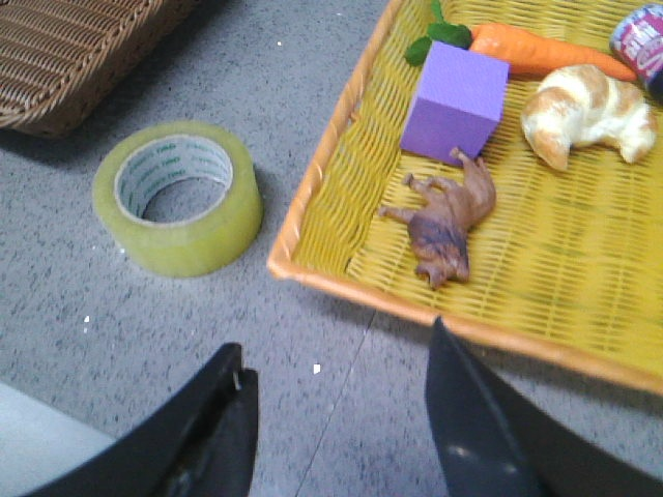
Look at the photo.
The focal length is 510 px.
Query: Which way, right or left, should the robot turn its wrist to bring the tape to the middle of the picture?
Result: left
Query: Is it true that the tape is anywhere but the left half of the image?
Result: no
